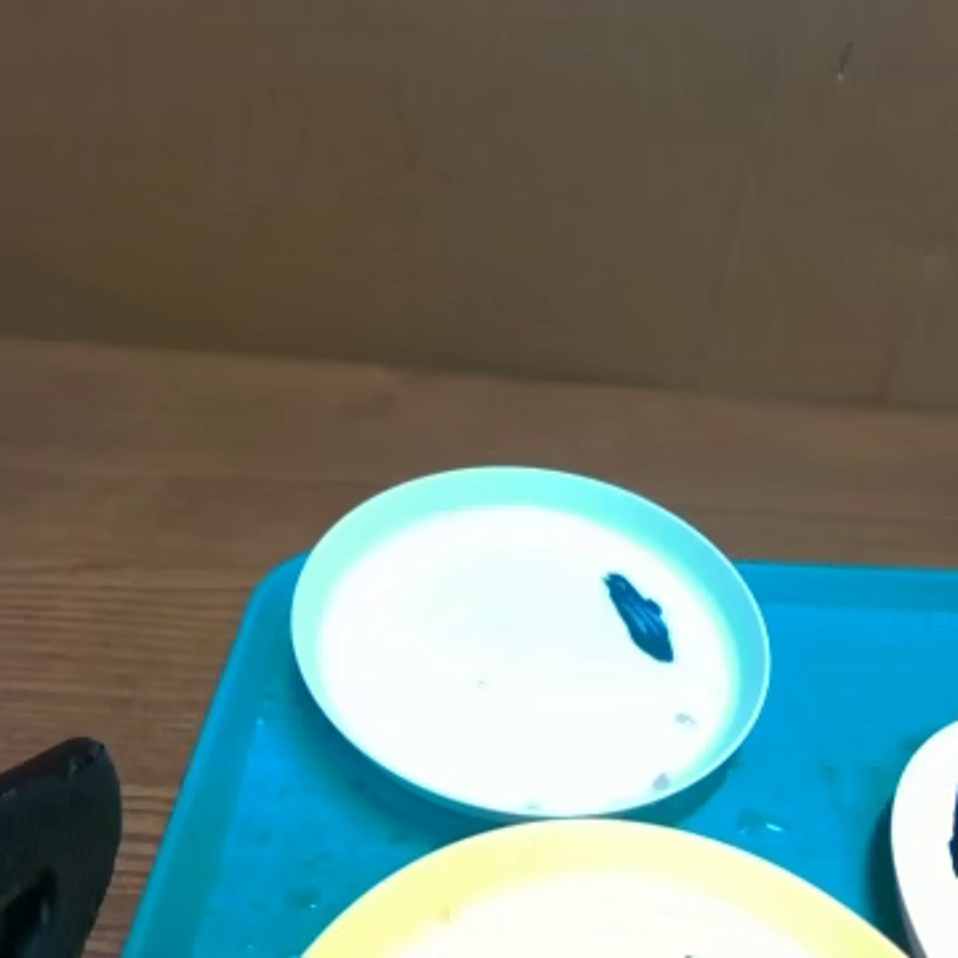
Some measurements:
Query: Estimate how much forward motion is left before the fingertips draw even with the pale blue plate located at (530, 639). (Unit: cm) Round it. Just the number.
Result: 22
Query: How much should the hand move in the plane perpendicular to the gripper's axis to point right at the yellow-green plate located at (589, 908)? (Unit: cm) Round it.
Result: right 2 and down 15
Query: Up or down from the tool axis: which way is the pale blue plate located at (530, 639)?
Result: down
